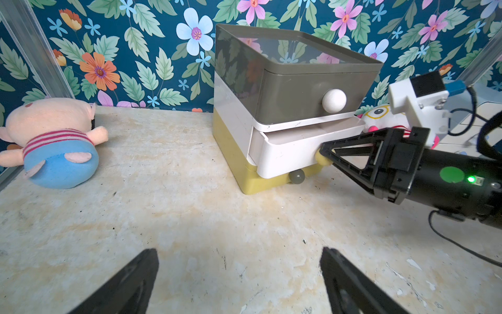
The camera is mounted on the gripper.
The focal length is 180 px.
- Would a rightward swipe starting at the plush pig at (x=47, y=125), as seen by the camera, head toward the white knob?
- yes
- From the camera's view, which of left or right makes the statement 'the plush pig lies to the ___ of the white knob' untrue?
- right
